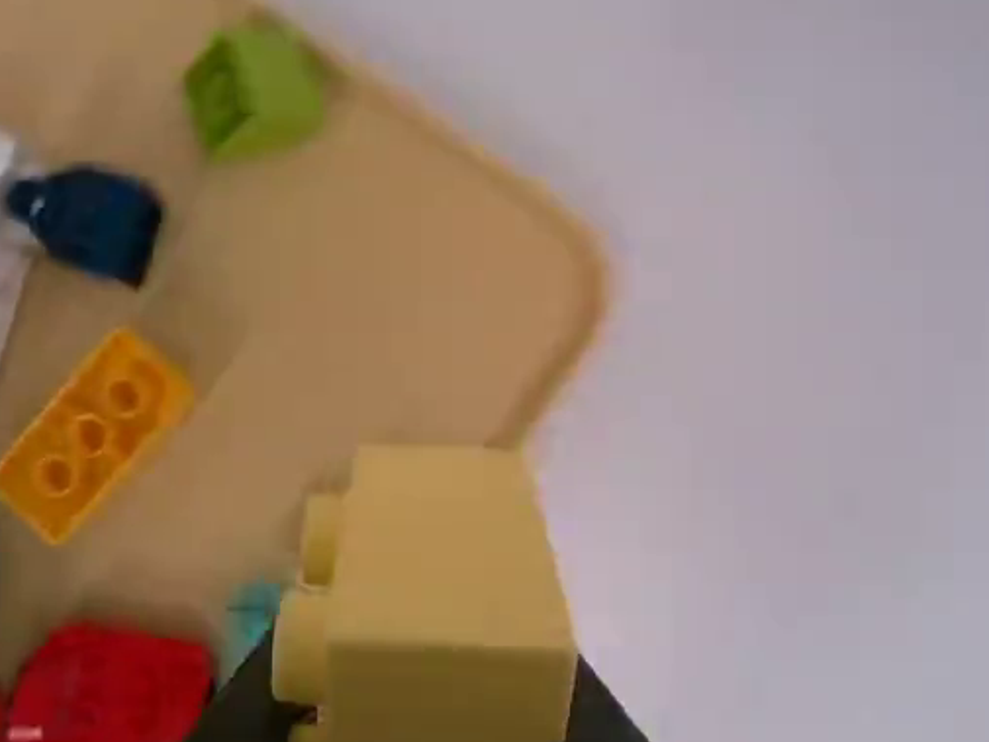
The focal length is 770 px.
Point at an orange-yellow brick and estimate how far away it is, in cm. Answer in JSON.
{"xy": [91, 433], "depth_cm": 23.7}
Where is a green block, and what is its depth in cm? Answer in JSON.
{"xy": [253, 91], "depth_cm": 23.4}
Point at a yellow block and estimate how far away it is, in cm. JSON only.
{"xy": [439, 629], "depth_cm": 6.3}
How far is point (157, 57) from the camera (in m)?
0.265
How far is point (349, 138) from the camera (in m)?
0.263
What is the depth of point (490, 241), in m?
0.261
